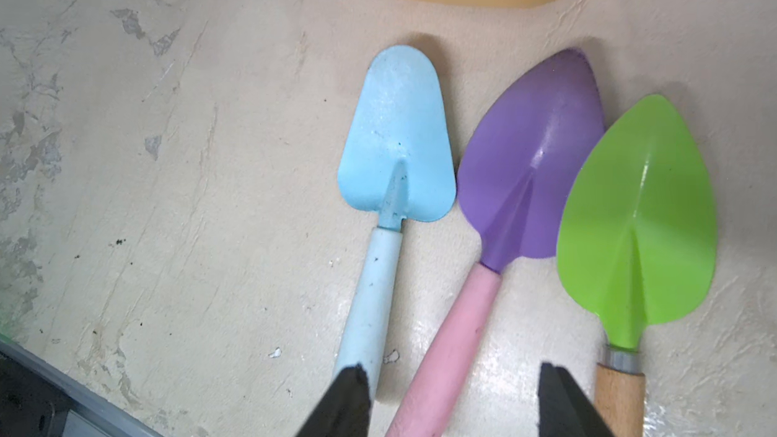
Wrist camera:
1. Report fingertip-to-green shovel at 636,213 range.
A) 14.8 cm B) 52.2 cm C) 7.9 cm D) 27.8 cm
A
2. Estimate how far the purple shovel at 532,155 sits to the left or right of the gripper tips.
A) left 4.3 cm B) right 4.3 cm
B
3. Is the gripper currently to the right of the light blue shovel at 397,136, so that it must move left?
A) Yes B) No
A
